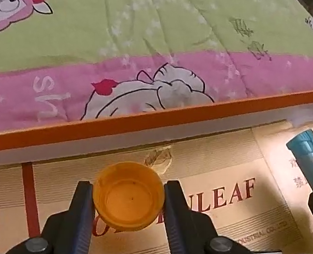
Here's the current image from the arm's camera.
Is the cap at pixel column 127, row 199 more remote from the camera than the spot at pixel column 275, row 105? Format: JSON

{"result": false}

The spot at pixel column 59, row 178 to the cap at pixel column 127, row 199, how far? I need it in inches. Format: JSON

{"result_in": 2.0}

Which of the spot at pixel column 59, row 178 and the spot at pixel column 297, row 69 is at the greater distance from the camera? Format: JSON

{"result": "spot at pixel column 297, row 69"}

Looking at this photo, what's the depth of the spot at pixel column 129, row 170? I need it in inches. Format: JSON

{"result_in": 4.8}

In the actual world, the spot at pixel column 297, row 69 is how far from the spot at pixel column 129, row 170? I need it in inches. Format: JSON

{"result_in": 8.3}

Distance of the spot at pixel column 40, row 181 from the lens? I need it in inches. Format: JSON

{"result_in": 5.8}

